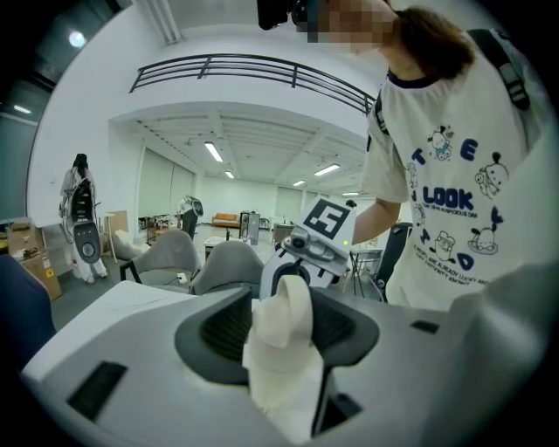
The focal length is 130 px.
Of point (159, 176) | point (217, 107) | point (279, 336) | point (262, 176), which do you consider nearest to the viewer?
point (279, 336)

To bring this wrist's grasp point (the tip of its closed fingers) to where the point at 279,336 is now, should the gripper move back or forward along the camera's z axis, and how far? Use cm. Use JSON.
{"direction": "back", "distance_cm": 2.8}

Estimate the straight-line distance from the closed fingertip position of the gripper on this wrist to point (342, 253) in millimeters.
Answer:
97

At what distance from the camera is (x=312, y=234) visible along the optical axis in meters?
0.19

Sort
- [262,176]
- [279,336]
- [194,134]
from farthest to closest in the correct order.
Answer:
[262,176] → [194,134] → [279,336]

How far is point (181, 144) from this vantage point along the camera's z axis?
2872 mm

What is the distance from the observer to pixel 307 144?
2610mm

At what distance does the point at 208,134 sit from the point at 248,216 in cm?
253.4

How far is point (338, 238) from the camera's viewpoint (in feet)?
0.56

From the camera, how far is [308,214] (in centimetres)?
20.2

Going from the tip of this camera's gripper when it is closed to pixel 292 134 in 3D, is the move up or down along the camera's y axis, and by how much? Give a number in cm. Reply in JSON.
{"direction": "up", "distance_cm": 188.4}

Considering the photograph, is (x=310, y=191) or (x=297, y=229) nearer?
(x=297, y=229)

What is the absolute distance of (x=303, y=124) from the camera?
2.03 metres

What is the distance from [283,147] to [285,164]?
1.35m

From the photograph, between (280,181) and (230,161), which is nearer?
(230,161)

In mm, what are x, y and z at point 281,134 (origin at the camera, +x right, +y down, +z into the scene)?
(84, -1863, 2480)

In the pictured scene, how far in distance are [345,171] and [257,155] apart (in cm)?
295.1

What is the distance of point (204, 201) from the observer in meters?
5.09

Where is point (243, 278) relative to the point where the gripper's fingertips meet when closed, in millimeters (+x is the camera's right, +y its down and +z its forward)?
(-222, 298, 654)

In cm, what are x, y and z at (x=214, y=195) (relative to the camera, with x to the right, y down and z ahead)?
(-264.8, -111.4, 513.1)

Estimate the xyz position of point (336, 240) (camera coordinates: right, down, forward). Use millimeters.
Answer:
(81, 25, 170)

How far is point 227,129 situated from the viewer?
91.79 inches

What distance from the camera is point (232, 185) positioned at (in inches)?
205.62

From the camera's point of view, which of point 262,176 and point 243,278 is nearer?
point 243,278

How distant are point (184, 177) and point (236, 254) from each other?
17.047ft

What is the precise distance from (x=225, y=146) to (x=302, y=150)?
1.99 m

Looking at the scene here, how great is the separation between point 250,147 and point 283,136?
109.7 centimetres
